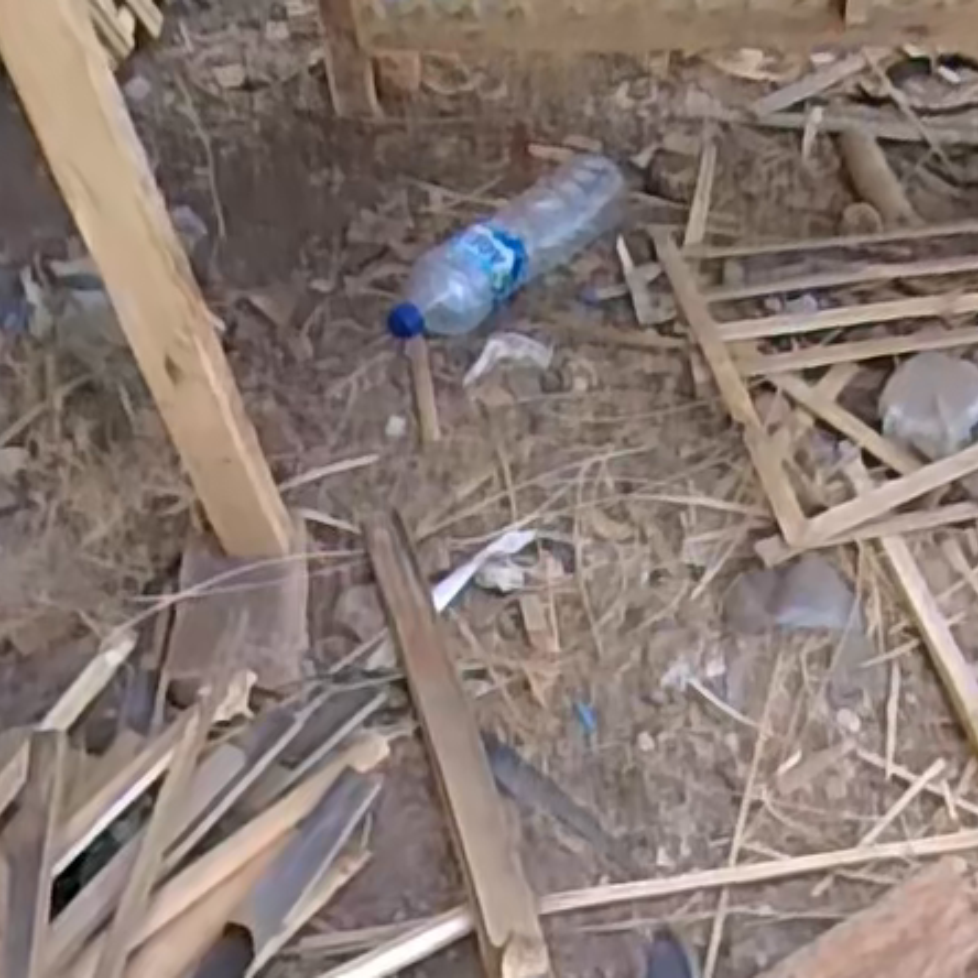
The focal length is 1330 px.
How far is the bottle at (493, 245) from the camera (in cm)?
136.0
